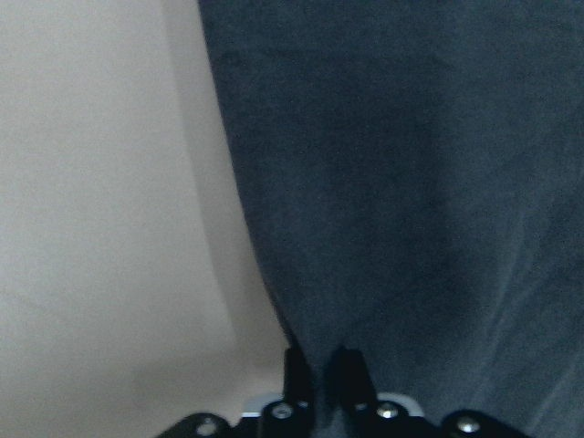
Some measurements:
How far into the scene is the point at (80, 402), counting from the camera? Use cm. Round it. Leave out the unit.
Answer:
13
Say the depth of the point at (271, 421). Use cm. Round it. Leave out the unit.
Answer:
11
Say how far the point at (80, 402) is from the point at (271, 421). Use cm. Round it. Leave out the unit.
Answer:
6
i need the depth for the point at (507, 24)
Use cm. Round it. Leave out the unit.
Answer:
20
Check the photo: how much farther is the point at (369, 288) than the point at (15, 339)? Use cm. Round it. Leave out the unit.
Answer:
5
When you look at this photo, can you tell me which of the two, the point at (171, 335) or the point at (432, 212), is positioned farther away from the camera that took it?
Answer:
point at (432, 212)
